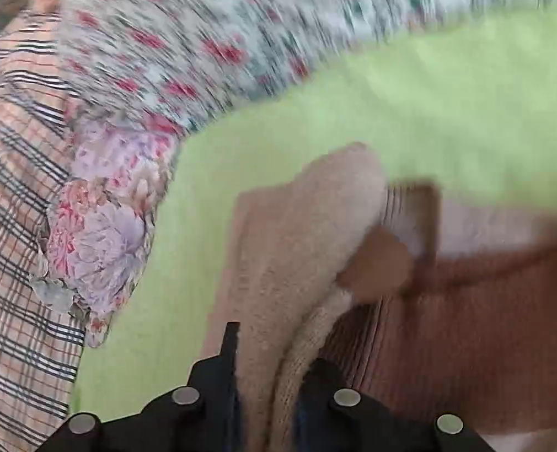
Given the surface at 379,70 and the surface at 132,262, return the one farther from the camera.
The surface at 132,262
Given the surface at 476,96 and the surface at 141,363, return the one farther from the camera.
The surface at 141,363
Given the surface at 185,90 and the surface at 491,256, return the one farther from the camera.
The surface at 185,90
Estimate the true distance between the surface at 132,262 and the surface at 141,363. No need to be exact.
9 in
What's the range from the camera to the surface at 198,384? No need to be exact.
3 in
